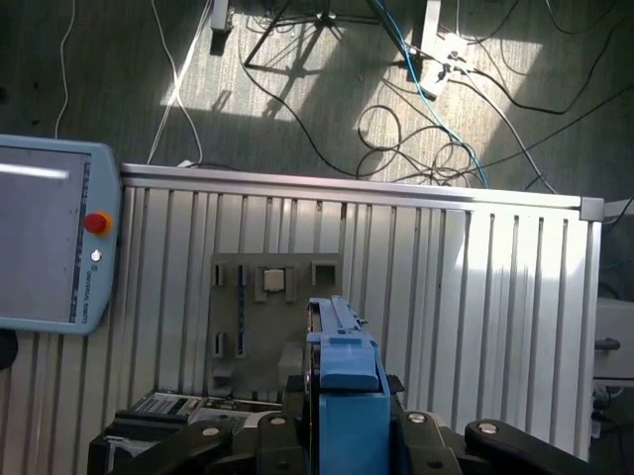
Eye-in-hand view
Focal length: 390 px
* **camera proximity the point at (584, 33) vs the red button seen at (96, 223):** red button seen at (96, 223)
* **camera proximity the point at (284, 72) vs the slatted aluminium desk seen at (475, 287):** slatted aluminium desk seen at (475, 287)
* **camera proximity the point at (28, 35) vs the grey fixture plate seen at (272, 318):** grey fixture plate seen at (272, 318)
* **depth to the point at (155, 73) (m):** 1.492
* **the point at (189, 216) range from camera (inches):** 24.9
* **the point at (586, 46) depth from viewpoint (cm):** 149.1
